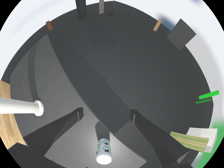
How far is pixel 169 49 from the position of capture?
169.9cm

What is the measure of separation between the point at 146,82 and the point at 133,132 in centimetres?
89.4

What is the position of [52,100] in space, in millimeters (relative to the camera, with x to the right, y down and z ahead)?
(-305, 86, 310)

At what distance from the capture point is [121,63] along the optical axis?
1.363m

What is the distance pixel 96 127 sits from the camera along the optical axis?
29.9cm

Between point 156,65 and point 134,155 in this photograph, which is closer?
point 134,155

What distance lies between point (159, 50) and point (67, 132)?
228.4 cm

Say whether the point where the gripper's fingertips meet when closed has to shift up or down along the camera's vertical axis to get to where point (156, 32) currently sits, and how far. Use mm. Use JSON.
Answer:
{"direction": "up", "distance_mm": 1788}

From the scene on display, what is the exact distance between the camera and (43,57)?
0.375 m

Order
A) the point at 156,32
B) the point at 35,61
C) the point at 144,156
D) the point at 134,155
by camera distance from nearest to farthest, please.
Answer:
the point at 134,155, the point at 35,61, the point at 144,156, the point at 156,32

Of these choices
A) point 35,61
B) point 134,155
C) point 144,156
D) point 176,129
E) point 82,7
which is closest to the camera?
point 134,155

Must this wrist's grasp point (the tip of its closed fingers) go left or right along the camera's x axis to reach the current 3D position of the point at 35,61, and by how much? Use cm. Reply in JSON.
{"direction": "left", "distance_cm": 57.8}

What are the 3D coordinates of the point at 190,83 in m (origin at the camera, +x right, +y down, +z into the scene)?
(2.356, -0.026, 1.458)

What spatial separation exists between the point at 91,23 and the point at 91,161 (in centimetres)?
266.0

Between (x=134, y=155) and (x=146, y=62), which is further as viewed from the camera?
(x=146, y=62)

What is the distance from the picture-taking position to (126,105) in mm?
1158

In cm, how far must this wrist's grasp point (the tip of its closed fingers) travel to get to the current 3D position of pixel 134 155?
36.7

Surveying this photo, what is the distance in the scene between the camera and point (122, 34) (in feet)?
5.348

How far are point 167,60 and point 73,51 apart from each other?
2.239 meters

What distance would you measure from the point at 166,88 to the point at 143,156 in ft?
4.698

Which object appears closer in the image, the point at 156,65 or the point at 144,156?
the point at 144,156

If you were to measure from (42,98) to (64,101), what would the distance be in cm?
15.8

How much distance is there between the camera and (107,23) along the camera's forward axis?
1738mm

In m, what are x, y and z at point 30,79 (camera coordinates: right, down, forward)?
(-0.577, -0.033, 0.321)

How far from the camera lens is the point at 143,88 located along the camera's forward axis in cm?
126.5

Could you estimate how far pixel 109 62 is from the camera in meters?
1.350

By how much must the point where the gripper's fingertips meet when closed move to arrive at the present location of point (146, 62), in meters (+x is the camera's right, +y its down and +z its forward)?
(0.719, -0.495, 1.306)
